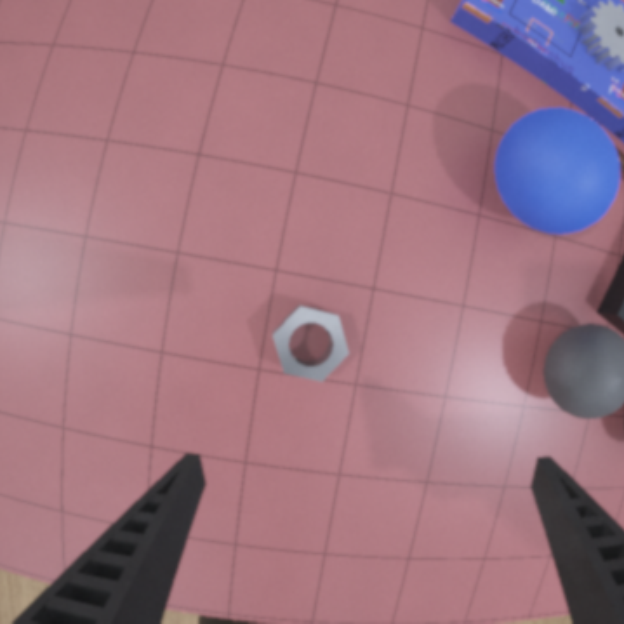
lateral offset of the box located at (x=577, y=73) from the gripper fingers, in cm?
right by 11.7 centimeters
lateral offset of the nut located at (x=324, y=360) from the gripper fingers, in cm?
left by 2.2 centimeters
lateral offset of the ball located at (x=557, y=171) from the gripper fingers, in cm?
right by 8.4 centimeters
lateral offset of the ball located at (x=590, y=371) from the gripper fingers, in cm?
right by 10.9 centimeters
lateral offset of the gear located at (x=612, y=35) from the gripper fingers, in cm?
right by 13.8 centimeters
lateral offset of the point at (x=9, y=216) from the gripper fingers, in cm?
left by 18.7 centimeters
